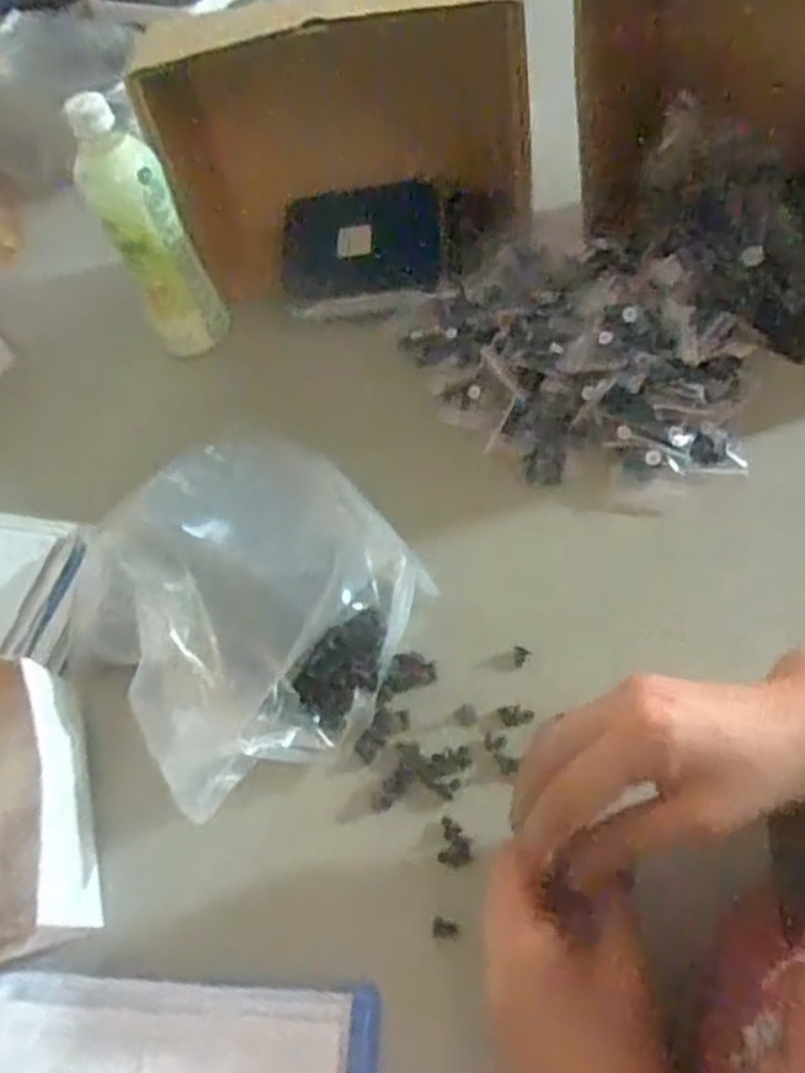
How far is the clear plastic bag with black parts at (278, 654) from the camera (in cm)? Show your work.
Endpoints: (131, 715), (405, 542)
Real size ≈ 20.3 cm
Size in the image = √((405 - 131)² + (715 - 542)²) = 324 px
Focal length ≈ 810 px
Distance = focal length · real size / size in the image = 810 · 20.3 / 324 = 50.8 cm
